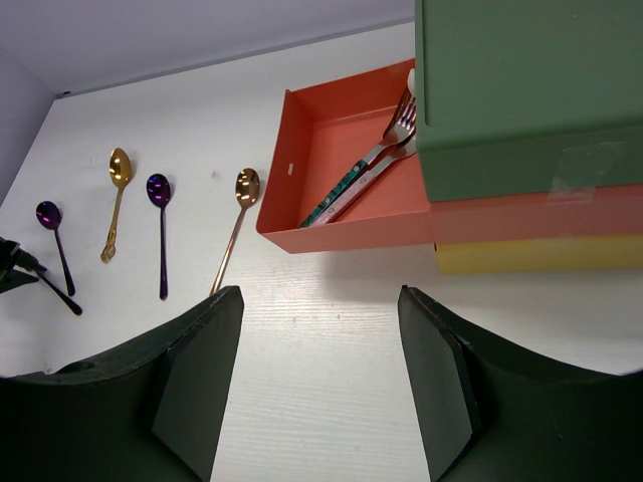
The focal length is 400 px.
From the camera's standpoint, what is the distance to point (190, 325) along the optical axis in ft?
0.333

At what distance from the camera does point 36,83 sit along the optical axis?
2.827 ft

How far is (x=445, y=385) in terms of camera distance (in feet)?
0.299

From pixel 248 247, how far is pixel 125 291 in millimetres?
195

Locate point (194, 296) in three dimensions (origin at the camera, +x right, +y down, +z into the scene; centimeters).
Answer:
(-16.0, 7.4, 51.2)

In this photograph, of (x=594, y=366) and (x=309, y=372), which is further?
(x=309, y=372)

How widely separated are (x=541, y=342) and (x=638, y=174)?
0.590 ft

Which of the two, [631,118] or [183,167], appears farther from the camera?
[183,167]

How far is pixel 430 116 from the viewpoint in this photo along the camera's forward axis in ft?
0.810

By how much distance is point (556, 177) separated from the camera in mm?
253

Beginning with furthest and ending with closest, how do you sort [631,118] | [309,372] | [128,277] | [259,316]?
[128,277] > [259,316] > [309,372] > [631,118]

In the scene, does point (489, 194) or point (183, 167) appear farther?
point (183, 167)

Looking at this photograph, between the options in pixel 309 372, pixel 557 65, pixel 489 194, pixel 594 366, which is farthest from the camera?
pixel 309 372

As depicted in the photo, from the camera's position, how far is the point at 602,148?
0.227 meters

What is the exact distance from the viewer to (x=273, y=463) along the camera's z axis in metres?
0.389

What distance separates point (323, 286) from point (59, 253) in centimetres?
45.9

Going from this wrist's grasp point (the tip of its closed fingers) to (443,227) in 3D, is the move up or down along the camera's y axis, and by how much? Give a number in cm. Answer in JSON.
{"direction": "up", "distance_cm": 3.0}

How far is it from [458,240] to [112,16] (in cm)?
74.4

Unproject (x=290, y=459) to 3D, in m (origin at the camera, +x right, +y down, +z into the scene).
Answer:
(-0.027, 0.216, 0.386)

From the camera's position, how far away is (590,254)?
33.9 cm

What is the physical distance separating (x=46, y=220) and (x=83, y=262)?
4.89 inches

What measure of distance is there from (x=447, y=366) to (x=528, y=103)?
7.88 inches

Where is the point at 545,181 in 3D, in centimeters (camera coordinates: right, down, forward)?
(14.8, -3.8, 25.7)

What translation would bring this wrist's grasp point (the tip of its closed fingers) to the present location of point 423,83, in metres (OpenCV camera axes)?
(0.069, -0.122, 0.108)

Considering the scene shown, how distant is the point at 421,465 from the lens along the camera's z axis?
13.70 inches

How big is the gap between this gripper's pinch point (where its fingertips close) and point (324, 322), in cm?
29.9

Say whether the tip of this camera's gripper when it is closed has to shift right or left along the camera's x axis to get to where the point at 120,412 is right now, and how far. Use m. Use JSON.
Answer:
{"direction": "left", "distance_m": 0.032}
